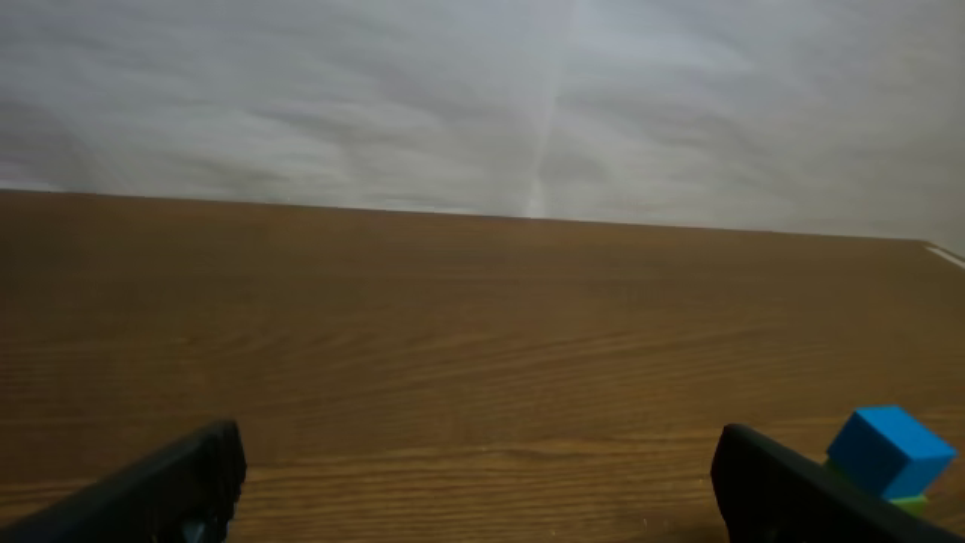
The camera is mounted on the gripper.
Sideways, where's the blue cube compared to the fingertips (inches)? right by 6.8
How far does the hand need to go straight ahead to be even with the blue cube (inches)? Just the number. 3.7
